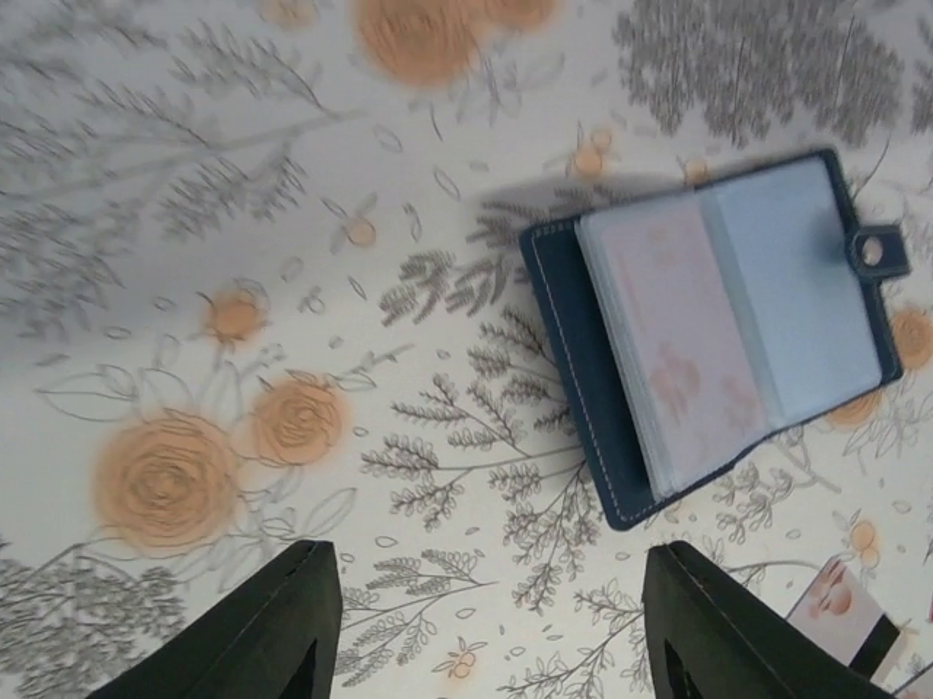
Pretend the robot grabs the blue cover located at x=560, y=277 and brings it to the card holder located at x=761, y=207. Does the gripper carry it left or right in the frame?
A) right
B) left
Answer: A)
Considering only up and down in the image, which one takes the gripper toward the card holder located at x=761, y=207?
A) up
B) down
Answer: A)
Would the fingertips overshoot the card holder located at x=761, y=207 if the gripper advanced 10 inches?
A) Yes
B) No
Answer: A)
